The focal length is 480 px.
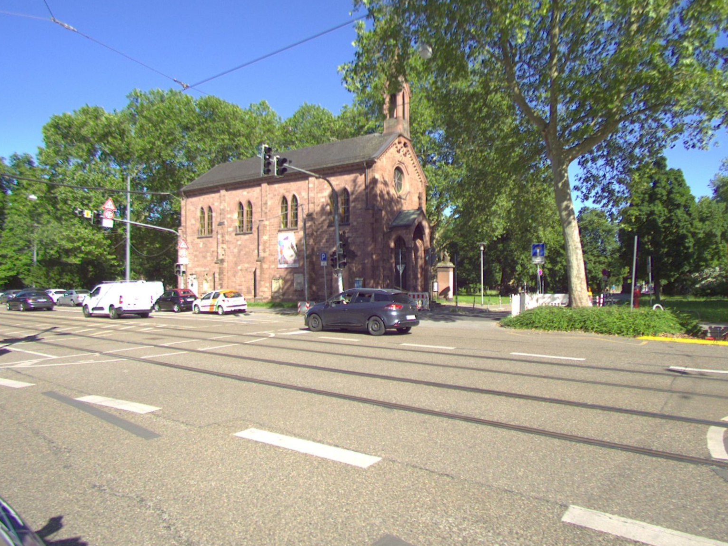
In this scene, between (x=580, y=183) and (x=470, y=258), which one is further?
(x=470, y=258)

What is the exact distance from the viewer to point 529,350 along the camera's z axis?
12444 mm

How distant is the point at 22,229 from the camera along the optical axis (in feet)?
180

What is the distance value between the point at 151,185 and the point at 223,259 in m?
23.7

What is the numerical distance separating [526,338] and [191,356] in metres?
10.7

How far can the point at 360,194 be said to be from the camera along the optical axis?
32031 millimetres

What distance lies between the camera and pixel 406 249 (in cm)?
3563

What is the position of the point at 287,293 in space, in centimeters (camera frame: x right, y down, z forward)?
(-558, 149, 3515)

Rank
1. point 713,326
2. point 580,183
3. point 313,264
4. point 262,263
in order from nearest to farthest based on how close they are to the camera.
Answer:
point 713,326 → point 580,183 → point 313,264 → point 262,263

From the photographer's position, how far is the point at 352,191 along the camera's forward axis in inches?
1273

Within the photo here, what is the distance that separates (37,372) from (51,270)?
70398 millimetres

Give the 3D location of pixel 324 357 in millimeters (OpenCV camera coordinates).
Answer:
(-921, 1942, 11252)

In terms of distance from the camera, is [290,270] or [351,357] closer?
[351,357]

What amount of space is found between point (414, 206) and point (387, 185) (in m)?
4.63

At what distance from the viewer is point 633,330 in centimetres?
1474

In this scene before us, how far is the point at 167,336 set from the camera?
17438mm

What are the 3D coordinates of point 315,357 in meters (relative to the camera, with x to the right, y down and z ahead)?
(-1.12, 1.92, 11.16)

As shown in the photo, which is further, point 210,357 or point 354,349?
point 354,349

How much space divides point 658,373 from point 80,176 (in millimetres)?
58181

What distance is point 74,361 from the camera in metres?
11.1

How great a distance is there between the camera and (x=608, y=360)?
33.5ft

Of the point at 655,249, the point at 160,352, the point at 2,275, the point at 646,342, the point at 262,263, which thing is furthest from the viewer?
the point at 2,275

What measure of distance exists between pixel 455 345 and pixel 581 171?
1342 cm
